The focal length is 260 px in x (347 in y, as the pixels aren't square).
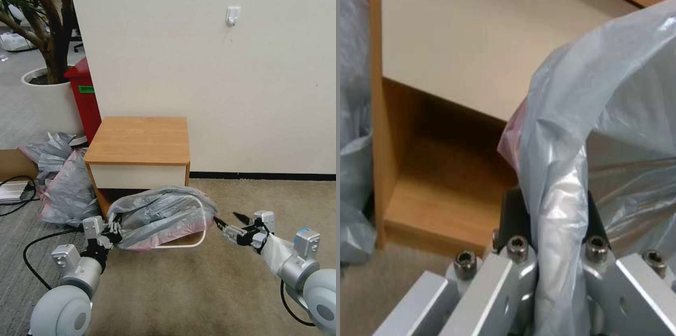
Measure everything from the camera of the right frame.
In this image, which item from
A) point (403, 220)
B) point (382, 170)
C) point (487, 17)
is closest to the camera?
point (487, 17)

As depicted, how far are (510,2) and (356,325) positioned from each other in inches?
16.30

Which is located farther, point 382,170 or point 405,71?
point 382,170

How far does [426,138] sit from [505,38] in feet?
1.17

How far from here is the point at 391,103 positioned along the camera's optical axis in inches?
14.90

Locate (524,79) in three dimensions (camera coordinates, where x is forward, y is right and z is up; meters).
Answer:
(0.314, 0.020, 0.079)

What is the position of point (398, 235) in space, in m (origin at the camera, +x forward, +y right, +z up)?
(0.478, -0.196, -0.091)

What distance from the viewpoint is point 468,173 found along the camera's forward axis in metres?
0.57

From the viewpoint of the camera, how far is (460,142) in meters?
0.62

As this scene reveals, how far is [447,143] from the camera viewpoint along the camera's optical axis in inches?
23.94

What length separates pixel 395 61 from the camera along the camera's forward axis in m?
0.31

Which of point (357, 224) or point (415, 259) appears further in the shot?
point (415, 259)

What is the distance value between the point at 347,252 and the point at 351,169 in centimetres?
10.0

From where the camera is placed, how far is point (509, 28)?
0.933 feet

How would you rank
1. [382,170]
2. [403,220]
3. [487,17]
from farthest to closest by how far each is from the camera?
[403,220]
[382,170]
[487,17]

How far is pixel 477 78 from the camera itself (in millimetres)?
316

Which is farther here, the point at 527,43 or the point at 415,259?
the point at 415,259

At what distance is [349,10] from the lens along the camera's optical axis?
1.329 feet

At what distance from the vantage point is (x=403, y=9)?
28.0 centimetres

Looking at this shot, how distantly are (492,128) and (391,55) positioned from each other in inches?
15.99

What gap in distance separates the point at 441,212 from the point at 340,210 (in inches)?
6.19

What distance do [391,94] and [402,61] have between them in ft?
0.24

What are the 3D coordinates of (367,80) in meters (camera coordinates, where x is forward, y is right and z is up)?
(0.420, -0.218, 0.103)
